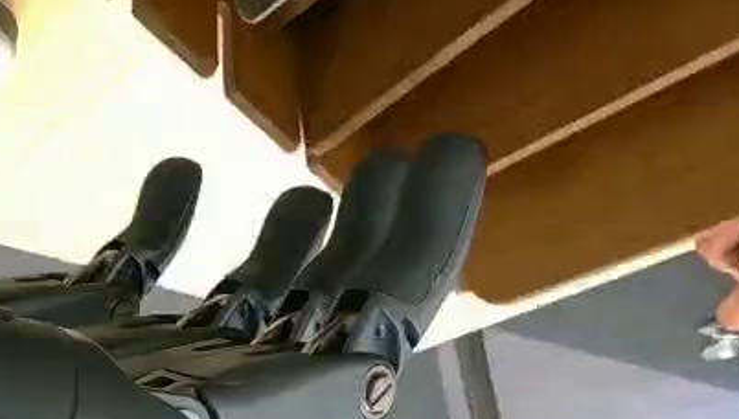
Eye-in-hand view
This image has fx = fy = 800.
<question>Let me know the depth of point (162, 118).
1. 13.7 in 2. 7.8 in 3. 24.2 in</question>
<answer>1</answer>
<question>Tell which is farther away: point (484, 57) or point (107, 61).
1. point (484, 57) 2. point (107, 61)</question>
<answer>2</answer>
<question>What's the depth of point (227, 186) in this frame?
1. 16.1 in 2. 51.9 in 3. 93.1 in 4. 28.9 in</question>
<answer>1</answer>
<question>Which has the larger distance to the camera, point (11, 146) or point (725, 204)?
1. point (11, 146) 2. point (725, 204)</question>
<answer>1</answer>
